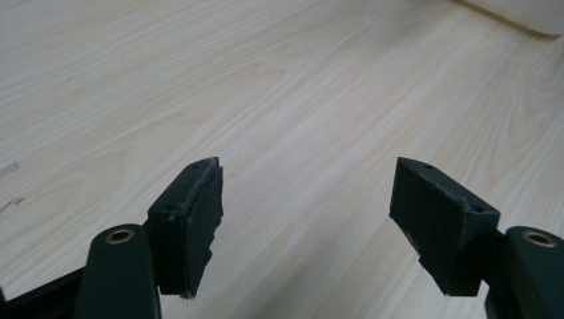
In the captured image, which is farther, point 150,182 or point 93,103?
point 93,103

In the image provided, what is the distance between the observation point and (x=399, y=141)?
0.199 meters

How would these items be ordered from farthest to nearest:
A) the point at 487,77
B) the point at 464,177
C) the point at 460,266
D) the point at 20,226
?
1. the point at 487,77
2. the point at 464,177
3. the point at 20,226
4. the point at 460,266

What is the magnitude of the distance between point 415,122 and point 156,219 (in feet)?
0.640

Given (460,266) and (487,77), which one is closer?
(460,266)

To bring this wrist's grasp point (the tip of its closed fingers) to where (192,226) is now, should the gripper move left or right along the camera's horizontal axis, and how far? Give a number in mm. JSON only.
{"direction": "left", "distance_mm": 32}

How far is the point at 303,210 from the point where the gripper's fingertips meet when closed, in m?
0.057

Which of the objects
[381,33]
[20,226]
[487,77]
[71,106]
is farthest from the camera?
[381,33]

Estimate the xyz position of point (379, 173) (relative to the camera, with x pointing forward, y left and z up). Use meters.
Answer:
(0.183, -0.062, -0.009)

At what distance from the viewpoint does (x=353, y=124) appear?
8.13 inches

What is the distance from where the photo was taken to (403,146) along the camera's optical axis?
19.6 cm

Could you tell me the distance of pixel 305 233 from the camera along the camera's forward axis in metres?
0.158

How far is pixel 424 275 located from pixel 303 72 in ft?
0.553

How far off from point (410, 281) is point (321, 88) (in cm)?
14.7

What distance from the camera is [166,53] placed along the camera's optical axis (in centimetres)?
24.3

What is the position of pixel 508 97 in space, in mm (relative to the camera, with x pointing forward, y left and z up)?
(230, -182, 50)

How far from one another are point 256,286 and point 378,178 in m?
0.097

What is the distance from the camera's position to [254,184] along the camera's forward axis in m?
0.175

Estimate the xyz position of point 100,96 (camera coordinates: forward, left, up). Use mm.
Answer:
(212, 134, 47)

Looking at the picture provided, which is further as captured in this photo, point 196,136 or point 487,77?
point 487,77

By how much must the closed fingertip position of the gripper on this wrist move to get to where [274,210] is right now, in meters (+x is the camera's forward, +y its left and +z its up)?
(0.052, 0.014, -0.022)

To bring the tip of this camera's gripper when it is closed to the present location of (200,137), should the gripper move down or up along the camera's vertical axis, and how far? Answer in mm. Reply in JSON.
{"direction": "up", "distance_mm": 22}

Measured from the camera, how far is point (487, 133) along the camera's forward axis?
0.207 meters

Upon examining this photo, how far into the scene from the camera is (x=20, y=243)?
14.9 centimetres

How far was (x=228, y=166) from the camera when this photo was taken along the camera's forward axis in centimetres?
18.1

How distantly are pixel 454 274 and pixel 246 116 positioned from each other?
16.3 cm

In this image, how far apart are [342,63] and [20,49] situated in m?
0.268
